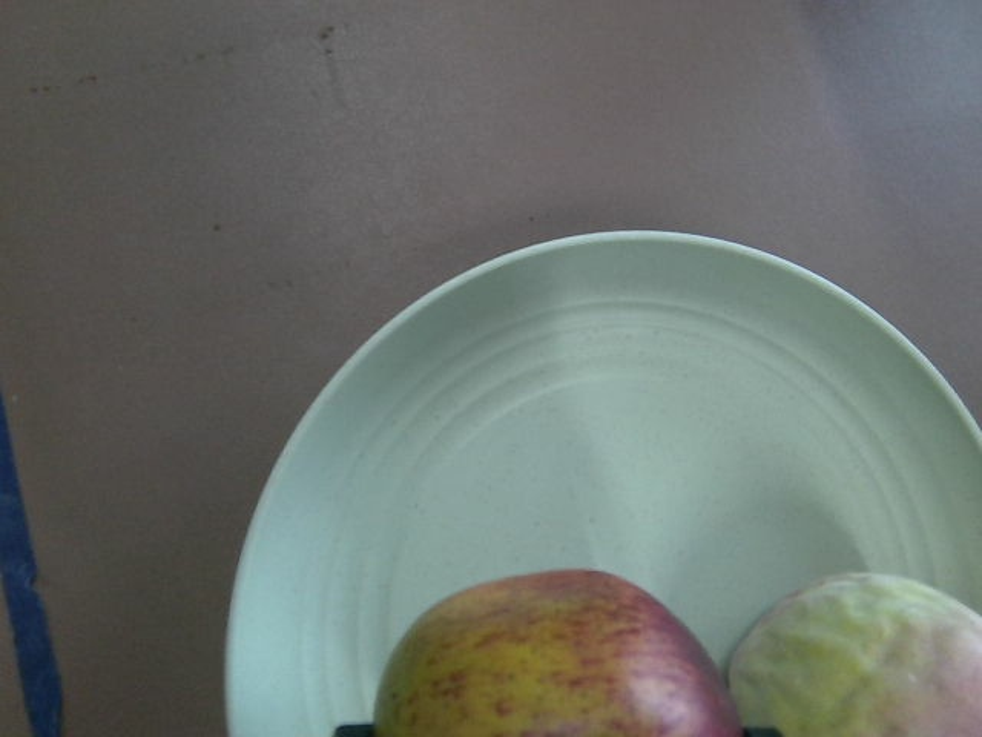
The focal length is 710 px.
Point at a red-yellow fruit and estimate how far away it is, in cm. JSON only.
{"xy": [553, 662], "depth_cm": 13.5}
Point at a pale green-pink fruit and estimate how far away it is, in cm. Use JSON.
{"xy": [860, 662], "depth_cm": 16.6}
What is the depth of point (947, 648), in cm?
16.2
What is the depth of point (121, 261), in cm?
21.9
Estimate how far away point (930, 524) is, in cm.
21.8
